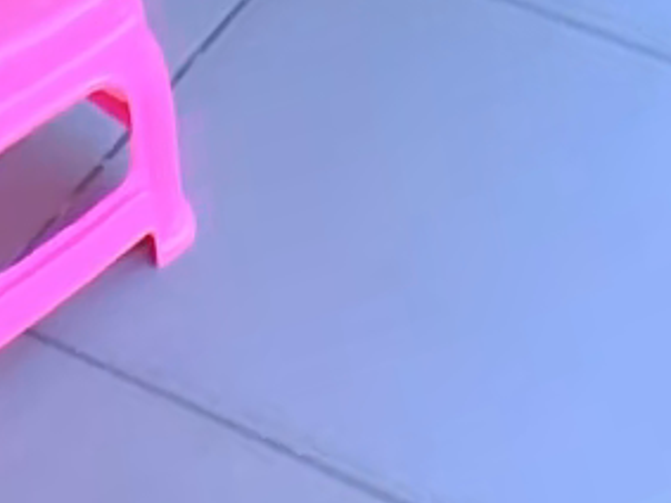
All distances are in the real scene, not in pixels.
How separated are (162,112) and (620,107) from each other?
0.429 metres

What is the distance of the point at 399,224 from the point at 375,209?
0.94 inches

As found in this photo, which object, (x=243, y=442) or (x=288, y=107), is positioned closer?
(x=243, y=442)

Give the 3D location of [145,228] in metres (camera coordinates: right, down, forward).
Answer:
(-0.134, -0.016, 0.930)

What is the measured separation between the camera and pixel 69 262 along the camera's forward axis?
2.888 ft

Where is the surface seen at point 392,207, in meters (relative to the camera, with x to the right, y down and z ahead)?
(0.047, -0.037, 1.114)

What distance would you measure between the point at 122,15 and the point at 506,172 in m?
0.411

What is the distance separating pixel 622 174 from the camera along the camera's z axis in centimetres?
110.7

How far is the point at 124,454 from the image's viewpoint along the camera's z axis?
33.56 inches

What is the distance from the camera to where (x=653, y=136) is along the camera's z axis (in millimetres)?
1118

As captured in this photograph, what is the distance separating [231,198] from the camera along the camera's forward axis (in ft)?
3.628

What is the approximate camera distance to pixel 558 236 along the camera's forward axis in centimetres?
108.5

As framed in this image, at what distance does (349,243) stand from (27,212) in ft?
0.893

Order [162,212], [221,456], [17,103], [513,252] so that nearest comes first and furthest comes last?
[17,103], [221,456], [162,212], [513,252]

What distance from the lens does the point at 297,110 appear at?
1143 millimetres

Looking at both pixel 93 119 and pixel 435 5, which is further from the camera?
pixel 435 5

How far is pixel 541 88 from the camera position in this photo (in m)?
1.145

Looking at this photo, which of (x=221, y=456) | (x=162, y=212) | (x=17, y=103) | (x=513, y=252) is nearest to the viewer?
(x=17, y=103)

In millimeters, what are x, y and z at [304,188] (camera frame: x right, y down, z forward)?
(-27, -53, 1123)

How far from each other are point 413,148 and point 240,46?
177mm

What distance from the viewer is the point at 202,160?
112.6 cm

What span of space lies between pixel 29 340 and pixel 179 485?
0.155 metres

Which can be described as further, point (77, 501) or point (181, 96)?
point (181, 96)
